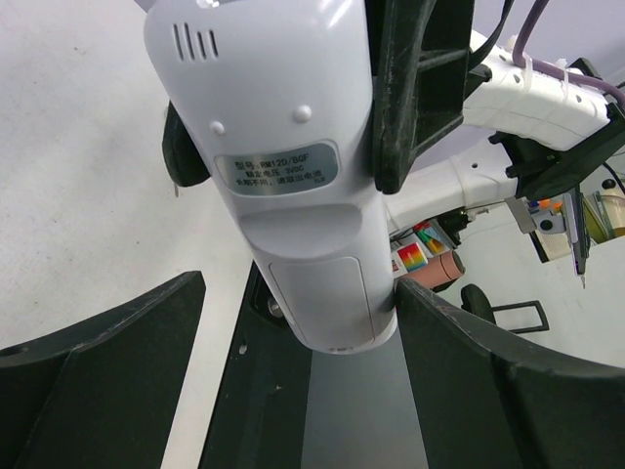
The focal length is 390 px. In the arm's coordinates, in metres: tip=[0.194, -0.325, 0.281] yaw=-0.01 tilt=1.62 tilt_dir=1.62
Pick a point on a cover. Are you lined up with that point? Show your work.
Cover: pixel (327, 294)
Going straight down, the gripper lands at: (39, 423)
Error right in the image ≈ -0.010 m (measured parallel to the ground, though from here the point appears right of the landing spot)
Error up in the image ≈ -0.021 m (measured parallel to the ground, though from here the point appears above the landing spot)
Image right, in the arm's axes = (cos(yaw), sin(yaw)) = (cos(-0.01), sin(-0.01)) = (1.000, -0.010)
Image up, in the arm's axes = (-sin(yaw), cos(yaw)) = (0.010, 1.000)
Move = error right × image right + error up × image up = -0.010 × (1.000, -0.010) + (-0.021) × (0.010, 1.000) = (-0.010, -0.021) m
Goal = tip + move = (0.194, -0.325) + (-0.010, -0.021) = (0.184, -0.346) m
Length of the move = √((-0.010)² + (-0.021)²) = 0.023 m
Lined up (within 0.02 m)? 0.023 ≥ 0.02, so no
